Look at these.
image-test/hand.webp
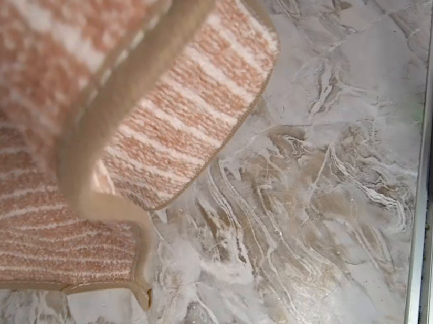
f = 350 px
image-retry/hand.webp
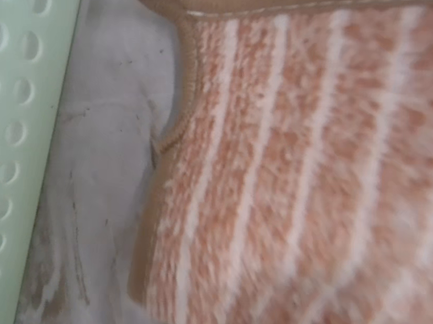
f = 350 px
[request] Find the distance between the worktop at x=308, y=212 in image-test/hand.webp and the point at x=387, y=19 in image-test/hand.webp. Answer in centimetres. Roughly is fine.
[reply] About 32 cm
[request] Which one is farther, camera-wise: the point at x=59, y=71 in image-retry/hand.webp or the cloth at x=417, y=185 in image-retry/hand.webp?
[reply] The point at x=59, y=71 in image-retry/hand.webp
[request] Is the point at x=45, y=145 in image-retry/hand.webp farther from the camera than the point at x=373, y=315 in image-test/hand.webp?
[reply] No
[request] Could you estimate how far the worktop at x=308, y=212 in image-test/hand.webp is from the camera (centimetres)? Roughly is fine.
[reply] About 39 cm
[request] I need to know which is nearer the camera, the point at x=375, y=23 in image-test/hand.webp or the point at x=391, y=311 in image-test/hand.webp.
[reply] The point at x=391, y=311 in image-test/hand.webp
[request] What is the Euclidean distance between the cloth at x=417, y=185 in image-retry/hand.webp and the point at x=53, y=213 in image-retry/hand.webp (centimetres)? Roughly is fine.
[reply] About 12 cm
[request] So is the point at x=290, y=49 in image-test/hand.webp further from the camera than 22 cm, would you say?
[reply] Yes
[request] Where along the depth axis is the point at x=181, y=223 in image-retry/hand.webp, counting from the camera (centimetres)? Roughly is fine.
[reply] About 12 cm
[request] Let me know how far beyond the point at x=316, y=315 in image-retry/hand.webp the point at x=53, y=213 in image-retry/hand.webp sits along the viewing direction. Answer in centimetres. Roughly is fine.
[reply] About 3 cm
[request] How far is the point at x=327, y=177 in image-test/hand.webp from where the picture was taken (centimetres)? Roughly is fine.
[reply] About 42 cm
